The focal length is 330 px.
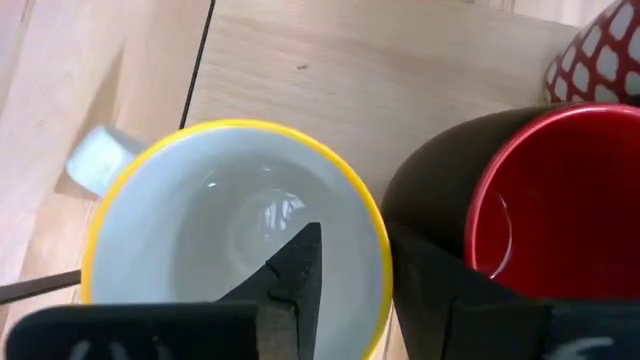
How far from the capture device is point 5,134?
0.233 metres

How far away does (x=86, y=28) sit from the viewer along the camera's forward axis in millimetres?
243

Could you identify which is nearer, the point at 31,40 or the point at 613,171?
the point at 613,171

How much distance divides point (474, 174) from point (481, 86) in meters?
0.140

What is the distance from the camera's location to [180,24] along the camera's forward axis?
0.810 feet

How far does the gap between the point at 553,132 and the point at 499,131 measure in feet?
0.108

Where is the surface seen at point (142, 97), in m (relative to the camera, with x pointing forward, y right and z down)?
(0.241, -0.137, -0.063)

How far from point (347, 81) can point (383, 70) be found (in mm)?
24

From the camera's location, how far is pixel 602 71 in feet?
0.532

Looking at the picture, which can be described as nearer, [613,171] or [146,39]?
[613,171]

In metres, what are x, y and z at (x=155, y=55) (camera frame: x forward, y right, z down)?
(0.244, -0.129, -0.095)

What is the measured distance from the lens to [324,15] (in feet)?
0.680

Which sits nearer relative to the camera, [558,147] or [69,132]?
[558,147]

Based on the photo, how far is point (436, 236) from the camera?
98mm

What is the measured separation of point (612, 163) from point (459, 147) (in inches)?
2.30

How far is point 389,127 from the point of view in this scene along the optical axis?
0.201 meters

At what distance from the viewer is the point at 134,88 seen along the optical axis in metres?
0.241

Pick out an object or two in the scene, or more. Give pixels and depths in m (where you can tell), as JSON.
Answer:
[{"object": "red-and-white checked mug", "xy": [605, 60], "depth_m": 0.160}, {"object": "handle", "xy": [95, 161]}]
